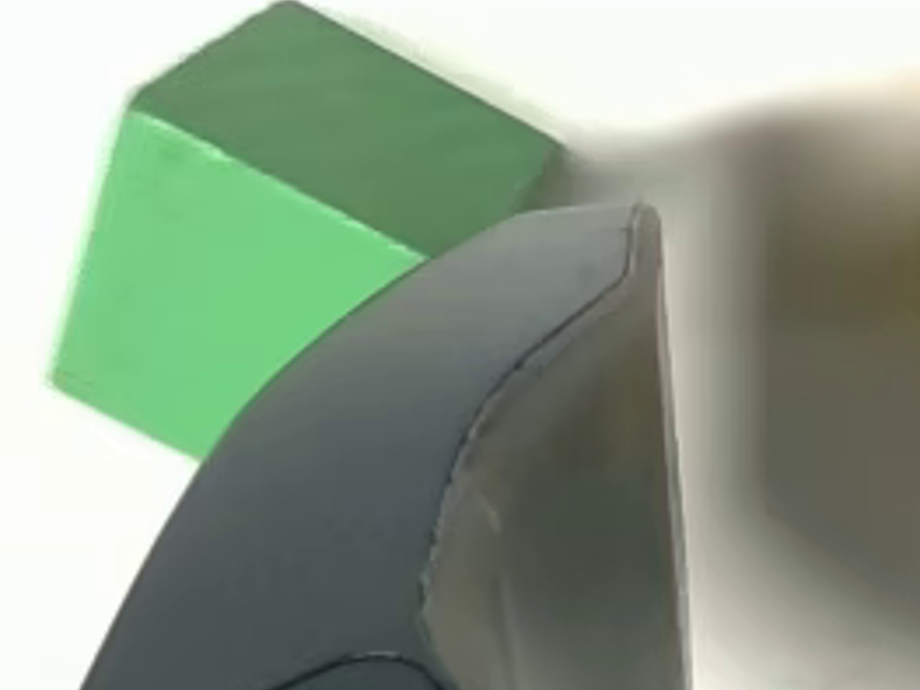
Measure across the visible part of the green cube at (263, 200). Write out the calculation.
Real size ≈ 5.6 cm
Edge pixels: (57, 360), (427, 73)
Apparent size = √((427 − 57)² + (360 − 73)²) = 468 px
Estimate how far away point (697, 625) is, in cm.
21.0
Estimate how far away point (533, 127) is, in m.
0.175
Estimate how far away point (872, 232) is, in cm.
17.3
